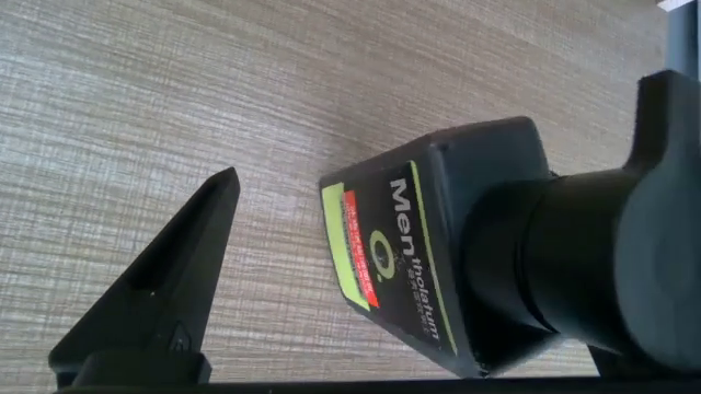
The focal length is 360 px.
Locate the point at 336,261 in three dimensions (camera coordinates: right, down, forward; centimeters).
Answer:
(-0.5, 3.0, 16.5)

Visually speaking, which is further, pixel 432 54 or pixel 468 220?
pixel 432 54

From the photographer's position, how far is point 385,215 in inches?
4.18

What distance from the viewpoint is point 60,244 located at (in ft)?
0.443

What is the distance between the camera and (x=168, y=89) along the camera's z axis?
15.2cm

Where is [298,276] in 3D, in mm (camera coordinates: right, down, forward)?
(-23, 38, 166)

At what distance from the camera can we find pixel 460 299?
0.081 metres

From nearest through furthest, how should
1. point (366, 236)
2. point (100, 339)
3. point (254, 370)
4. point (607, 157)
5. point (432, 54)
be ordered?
point (100, 339) → point (366, 236) → point (254, 370) → point (432, 54) → point (607, 157)

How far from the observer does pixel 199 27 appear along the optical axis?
15.8cm

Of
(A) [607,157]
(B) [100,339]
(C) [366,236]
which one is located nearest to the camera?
(B) [100,339]

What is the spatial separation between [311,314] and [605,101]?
247 mm

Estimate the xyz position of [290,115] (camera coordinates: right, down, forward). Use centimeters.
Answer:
(-2.7, -3.8, 17.0)

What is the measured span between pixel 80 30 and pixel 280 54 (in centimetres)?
8.0

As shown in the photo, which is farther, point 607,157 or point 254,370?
point 607,157

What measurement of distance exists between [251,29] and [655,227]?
0.166 m

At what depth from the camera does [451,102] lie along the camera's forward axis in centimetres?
20.3

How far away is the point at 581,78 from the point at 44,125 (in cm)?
30.0

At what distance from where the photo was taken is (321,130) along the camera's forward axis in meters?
0.174

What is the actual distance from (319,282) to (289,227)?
0.030 meters

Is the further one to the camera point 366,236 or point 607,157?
point 607,157

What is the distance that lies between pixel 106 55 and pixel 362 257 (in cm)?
13.1

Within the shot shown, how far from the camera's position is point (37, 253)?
0.434 feet

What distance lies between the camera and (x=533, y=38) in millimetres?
229
